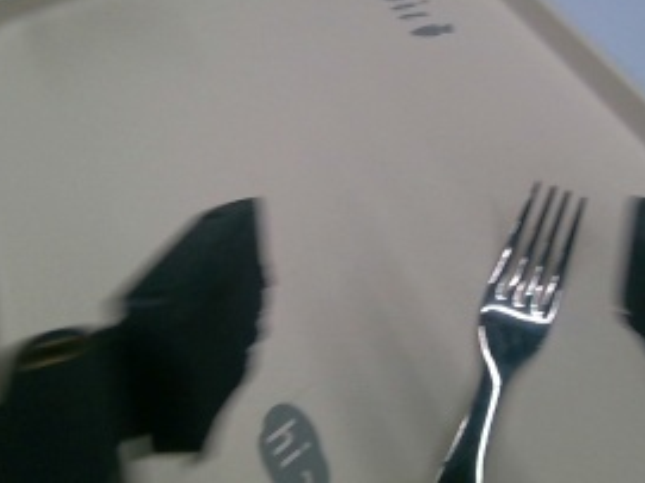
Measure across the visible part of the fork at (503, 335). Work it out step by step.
True span ~ 2.1 cm
Edge pixels: (479, 329), (538, 346)
Span in pixels = sqrt((538 - 479)**2 + (346 - 329)**2) = 61 px
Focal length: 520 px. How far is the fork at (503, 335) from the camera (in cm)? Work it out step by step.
Distance from the camera = focal length * true span / span in pixels = 520 * 2.1 / 61 = 17.9 cm
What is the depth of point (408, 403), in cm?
17.0
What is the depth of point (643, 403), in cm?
16.6
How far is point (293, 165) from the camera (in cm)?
21.7
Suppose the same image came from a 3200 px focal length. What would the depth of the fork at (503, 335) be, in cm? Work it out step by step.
Distance from the camera = focal length * true span / span in pixels = 3200 * 2.1 / 61 = 110.2 cm
